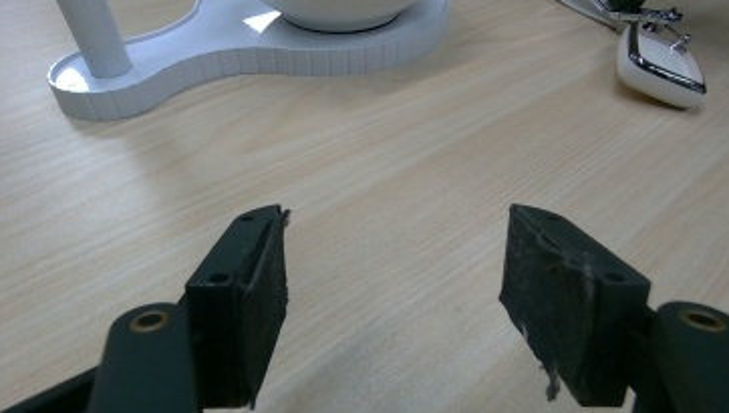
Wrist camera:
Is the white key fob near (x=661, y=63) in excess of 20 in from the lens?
No.
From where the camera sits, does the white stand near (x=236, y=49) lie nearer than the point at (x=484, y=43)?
Yes.
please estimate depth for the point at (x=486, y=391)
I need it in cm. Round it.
12 cm.
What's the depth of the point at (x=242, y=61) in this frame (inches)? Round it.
9 in.
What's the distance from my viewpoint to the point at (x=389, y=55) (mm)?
247 mm.
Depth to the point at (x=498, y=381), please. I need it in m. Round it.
0.12 m.
